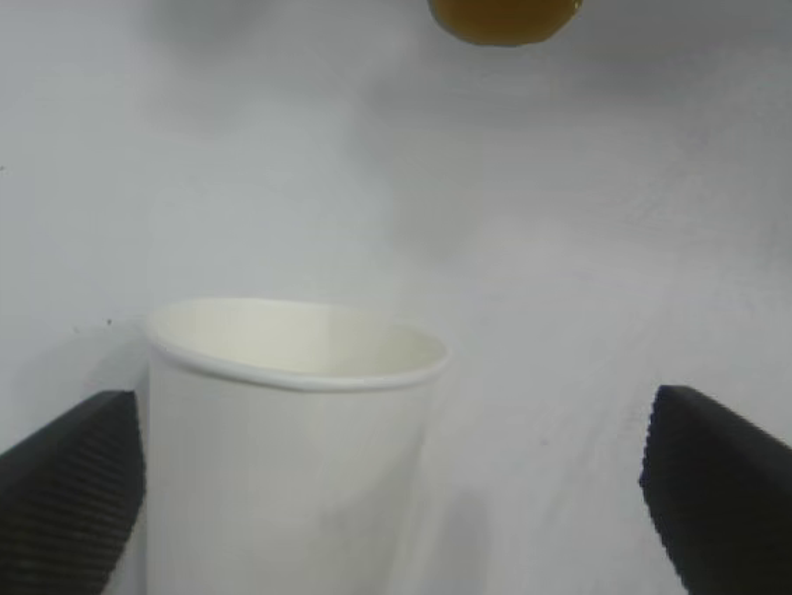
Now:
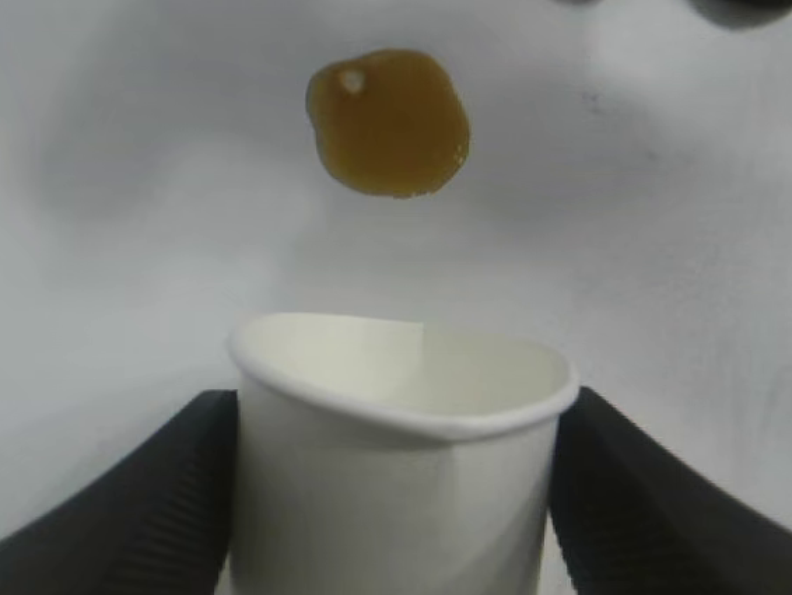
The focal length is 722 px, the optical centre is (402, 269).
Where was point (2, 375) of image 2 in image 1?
[149, 209]
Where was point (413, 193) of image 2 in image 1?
[520, 42]
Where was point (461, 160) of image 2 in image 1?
[577, 4]
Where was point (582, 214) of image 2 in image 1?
[706, 65]
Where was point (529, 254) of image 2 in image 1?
[640, 108]
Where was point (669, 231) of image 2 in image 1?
out of view
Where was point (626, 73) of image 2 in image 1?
out of view
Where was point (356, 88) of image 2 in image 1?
out of view
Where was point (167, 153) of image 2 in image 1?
[280, 2]
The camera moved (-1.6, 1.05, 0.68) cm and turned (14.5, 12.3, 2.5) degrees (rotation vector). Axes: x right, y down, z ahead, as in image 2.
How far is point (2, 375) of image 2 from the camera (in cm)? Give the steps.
In image 1: (149, 209)
Lens distortion: small
Without the rotation = (149, 209) rotated by (-14.5, -12.3, -2.5) degrees = (-47, 414)
Shift in x = -47 − 2 = -49 px
Pixels from centre = -47 − 402 = -449 px
Depth = (focal length × move right − pixels from centre × move ahead) / shift = (722 × (-1.6) − (-449) × 0.68) / (-49) = (-1155.2 − (-305.32)) / (-49) = -849.88 / (-49) = 17.3 cm
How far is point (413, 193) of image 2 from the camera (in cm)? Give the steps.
In image 1: (520, 42)
Lens distortion: small
Without the rotation = (520, 42) rotated by (-14.5, -12.3, -2.5) degrees = (356, 232)
Shift in x = 356 − 413 = -57 px
Pixels from centre = 356 − 402 = -46 px
Depth = (focal length × move right − pixels from centre × move ahead) / shift = (722 × (-1.6) − (-46) × 0.68) / (-57) = (-1155.2 − (-31.28)) / (-57) = -1123.92 / (-57) = 19.7 cm
